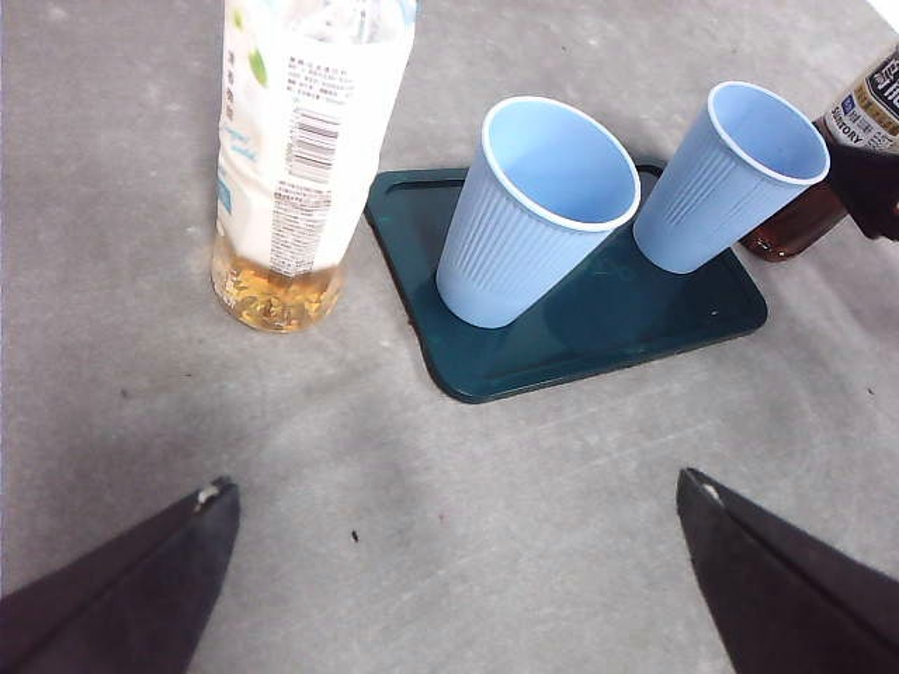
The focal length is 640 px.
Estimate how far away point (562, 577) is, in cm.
31.7
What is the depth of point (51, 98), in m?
0.36
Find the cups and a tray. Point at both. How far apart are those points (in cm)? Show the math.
Cups: at (534, 211), depth ≈ 28.2 cm
Tray: at (590, 339), depth ≈ 39.7 cm
Difference in the image plane ≈ 7.5 cm
Depth difference = 39.7 - 28.2 = 11.5 cm
Distance = √(difference in the image plane² + depth difference²) = √(7.5² + 11.5²) = 13.7 cm
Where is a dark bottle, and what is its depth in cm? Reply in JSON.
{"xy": [787, 232], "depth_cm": 48.9}
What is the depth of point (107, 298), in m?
0.31
